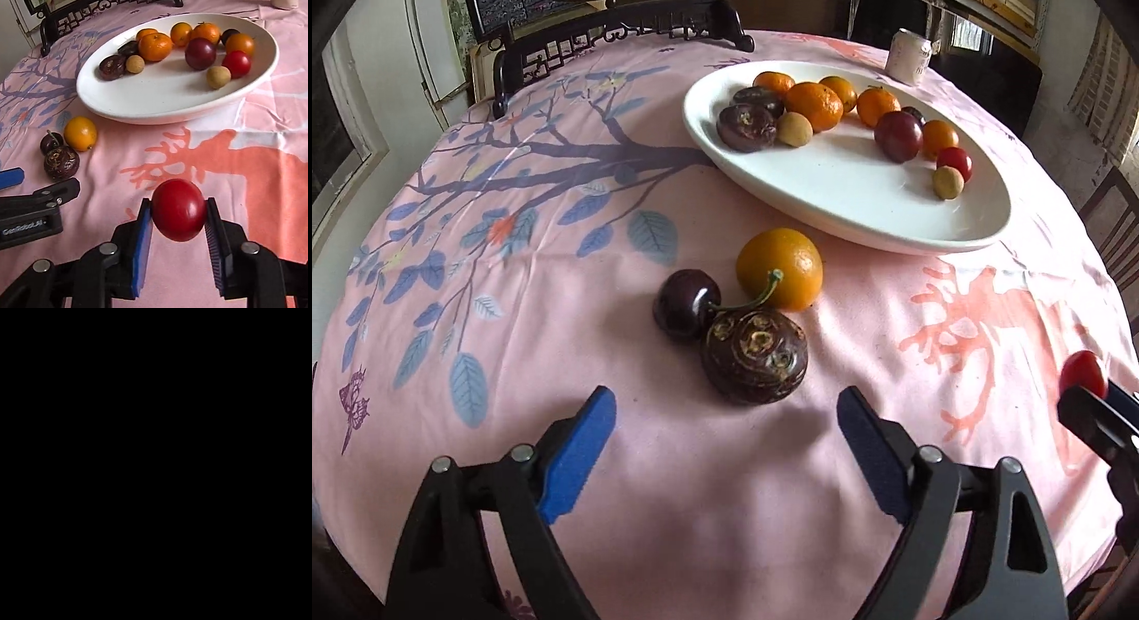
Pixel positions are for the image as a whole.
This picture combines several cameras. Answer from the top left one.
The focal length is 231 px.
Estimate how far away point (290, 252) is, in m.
0.131
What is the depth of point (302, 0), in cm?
41.6
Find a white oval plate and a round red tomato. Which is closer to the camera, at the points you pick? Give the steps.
White oval plate: at (146, 97), depth ≈ 25.6 cm
Round red tomato: at (180, 210), depth ≈ 10.6 cm
Compare the depths: 10.6 < 25.6
Answer: round red tomato
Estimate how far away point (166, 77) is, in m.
0.276
